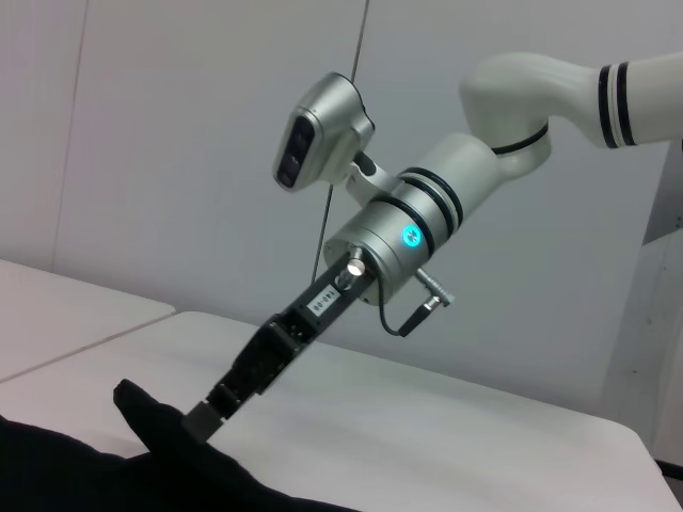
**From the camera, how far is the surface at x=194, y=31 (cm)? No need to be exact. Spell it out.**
Eighty-nine centimetres.

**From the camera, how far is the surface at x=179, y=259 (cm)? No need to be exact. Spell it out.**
Ninety-three centimetres.

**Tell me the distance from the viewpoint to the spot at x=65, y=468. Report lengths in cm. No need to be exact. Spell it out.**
Forty-four centimetres.

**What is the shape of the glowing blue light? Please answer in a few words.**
Round, like a ring

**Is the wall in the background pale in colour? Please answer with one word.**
Yes

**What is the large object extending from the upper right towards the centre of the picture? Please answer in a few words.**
A robotic arm

